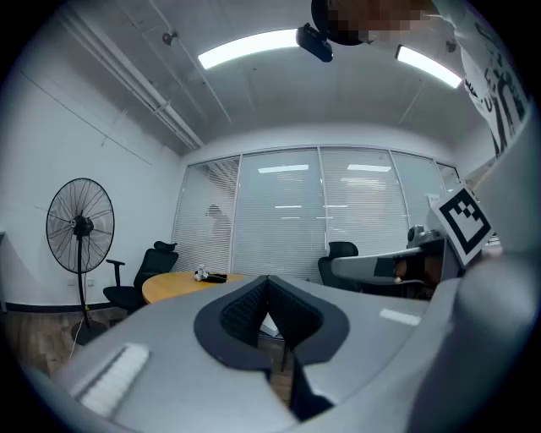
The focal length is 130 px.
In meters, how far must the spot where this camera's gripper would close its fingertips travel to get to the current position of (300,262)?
1.336

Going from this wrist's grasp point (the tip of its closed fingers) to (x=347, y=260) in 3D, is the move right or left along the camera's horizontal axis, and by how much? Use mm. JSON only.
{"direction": "right", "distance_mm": 80}

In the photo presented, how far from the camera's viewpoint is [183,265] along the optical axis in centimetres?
158.6

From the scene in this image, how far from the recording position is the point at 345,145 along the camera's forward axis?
5.005ft

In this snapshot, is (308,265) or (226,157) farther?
(226,157)

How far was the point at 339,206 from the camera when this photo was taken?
1364 millimetres

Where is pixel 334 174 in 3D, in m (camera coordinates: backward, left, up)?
(-1.476, -0.859, 0.486)

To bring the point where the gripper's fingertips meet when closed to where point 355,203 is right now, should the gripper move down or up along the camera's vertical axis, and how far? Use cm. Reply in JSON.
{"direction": "up", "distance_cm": 16.3}

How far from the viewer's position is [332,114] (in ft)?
5.714

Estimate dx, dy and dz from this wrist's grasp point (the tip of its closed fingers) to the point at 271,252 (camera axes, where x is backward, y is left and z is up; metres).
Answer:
(-1.288, -0.045, -0.398)

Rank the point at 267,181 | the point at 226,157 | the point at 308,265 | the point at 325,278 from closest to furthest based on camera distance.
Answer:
the point at 325,278
the point at 308,265
the point at 267,181
the point at 226,157

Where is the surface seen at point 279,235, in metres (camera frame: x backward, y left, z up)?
(-1.430, -0.141, -0.262)

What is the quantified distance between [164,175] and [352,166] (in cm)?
292.1

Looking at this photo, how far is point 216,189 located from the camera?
5.930ft

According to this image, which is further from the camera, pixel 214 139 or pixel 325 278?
pixel 214 139

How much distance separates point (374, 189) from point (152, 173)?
3.217 metres

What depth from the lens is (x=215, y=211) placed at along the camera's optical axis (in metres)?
1.710

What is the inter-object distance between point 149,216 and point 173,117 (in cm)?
153.1

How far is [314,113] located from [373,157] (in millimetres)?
1239

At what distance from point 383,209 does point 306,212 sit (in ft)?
3.224

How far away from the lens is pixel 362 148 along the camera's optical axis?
1.468m

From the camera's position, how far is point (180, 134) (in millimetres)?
1703

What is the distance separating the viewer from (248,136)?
6.354ft

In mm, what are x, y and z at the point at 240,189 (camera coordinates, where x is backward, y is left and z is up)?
(-1705, 364, 313)

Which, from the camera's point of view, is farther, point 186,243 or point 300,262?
point 186,243

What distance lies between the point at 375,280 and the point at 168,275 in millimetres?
1384

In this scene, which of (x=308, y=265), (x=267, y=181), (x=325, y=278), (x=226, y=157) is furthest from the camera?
(x=226, y=157)
